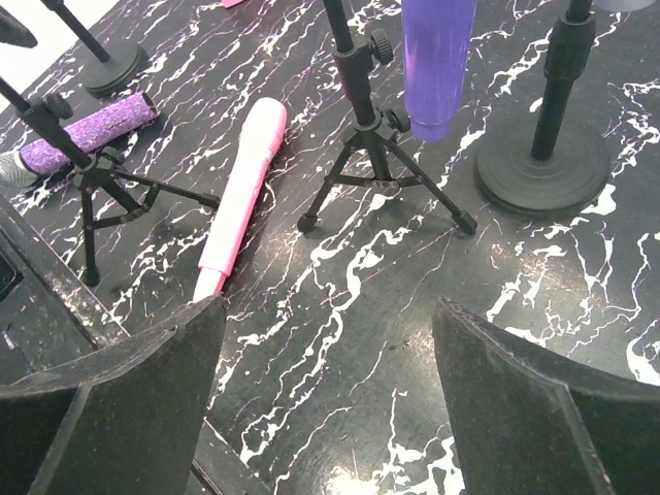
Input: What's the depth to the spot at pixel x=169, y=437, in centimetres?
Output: 10.0
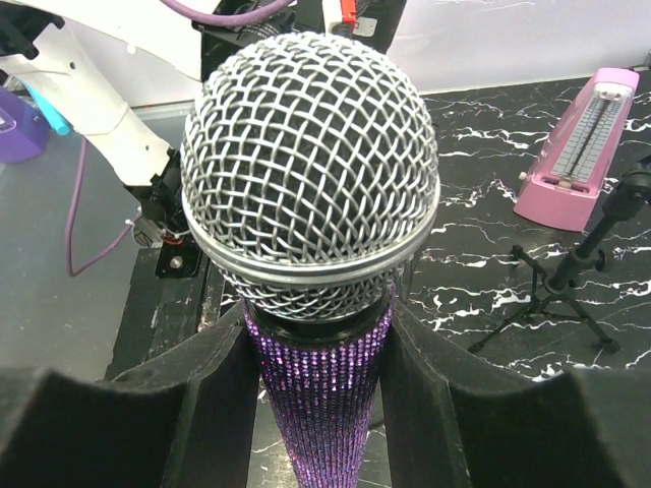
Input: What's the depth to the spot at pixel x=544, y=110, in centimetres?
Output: 65.3
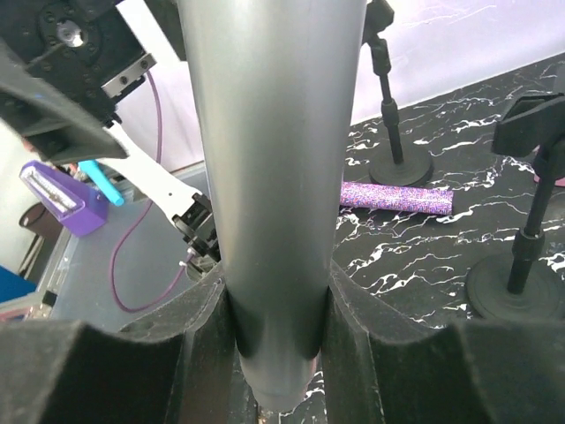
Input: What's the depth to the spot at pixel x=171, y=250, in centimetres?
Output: 72.6
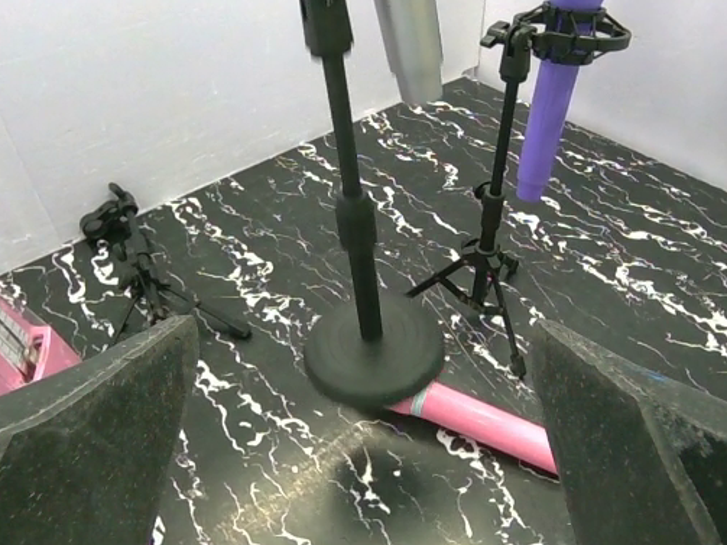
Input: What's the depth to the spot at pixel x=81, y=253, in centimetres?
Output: 72.1
